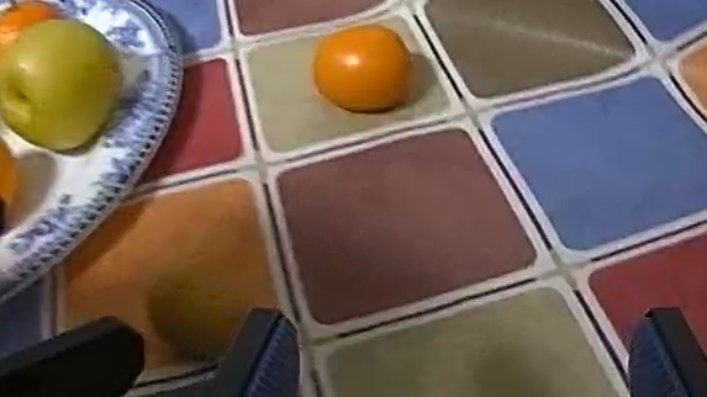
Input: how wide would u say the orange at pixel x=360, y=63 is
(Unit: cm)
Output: It measures about 3.5 cm.
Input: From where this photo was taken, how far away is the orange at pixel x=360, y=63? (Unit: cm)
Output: That's 26.3 cm.
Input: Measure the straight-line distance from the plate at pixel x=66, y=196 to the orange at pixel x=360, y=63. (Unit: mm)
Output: About 115 mm, straight-line.
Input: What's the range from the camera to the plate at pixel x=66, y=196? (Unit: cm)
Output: It's 23.8 cm away.
